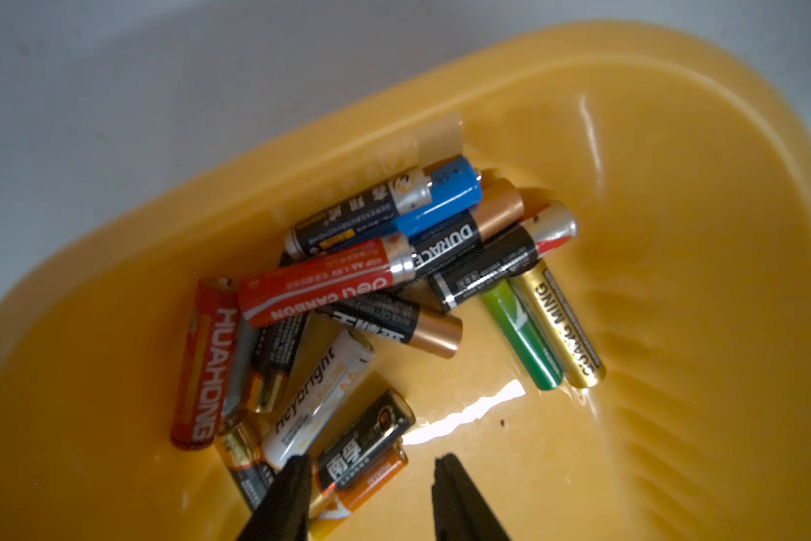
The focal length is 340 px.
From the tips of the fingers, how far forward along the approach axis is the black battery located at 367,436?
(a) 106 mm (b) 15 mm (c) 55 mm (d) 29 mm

(b) 15 mm

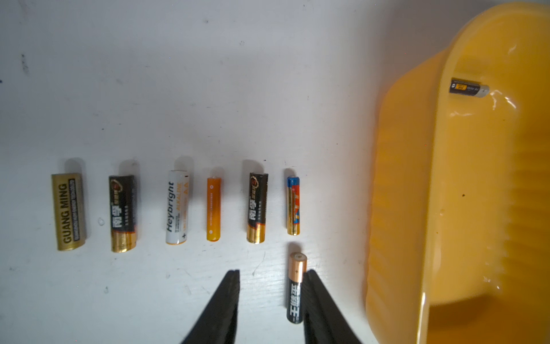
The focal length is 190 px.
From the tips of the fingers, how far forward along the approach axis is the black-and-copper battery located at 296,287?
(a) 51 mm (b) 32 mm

(b) 32 mm

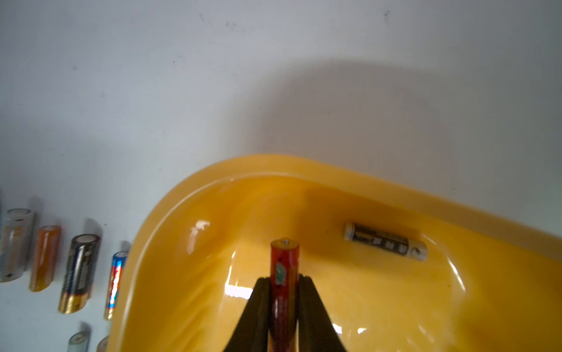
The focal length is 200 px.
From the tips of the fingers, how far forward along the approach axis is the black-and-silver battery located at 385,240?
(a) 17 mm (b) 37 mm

(a) 17 mm

